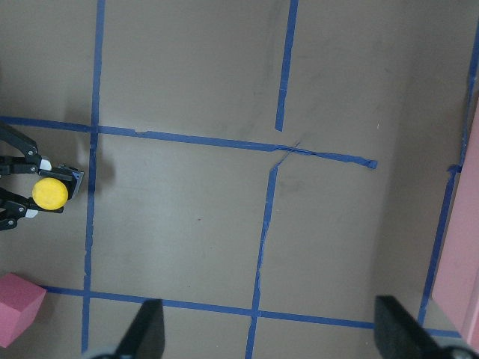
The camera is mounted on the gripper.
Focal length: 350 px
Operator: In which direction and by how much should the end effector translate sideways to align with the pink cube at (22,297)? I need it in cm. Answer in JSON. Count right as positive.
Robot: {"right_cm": -30.9}
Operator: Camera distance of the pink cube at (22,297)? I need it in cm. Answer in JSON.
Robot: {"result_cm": 46.6}
